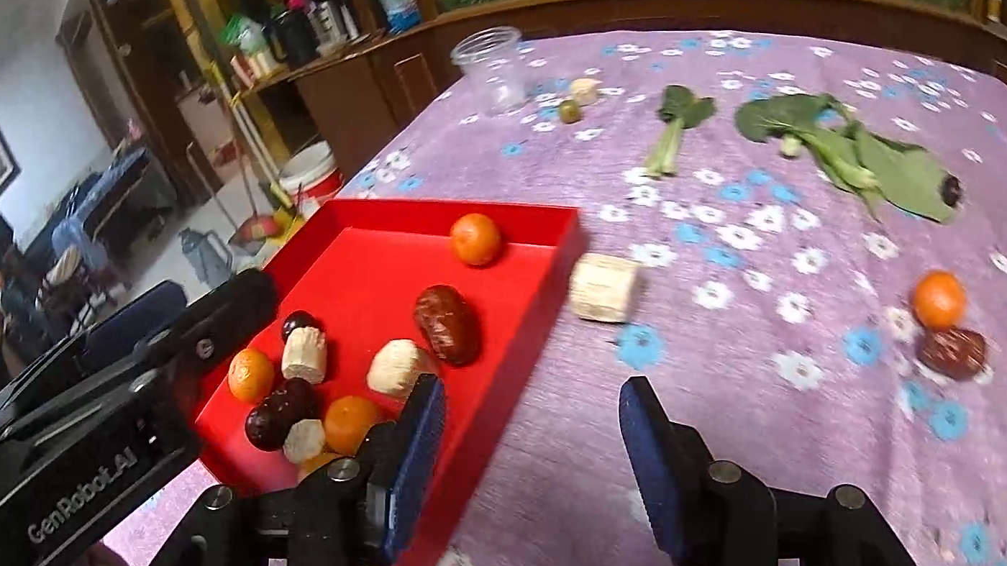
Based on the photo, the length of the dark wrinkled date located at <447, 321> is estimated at 0.05 meters.
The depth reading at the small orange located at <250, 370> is 0.24 meters.
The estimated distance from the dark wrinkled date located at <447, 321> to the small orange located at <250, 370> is 0.14 meters.
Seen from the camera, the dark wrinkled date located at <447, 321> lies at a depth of 0.23 meters.
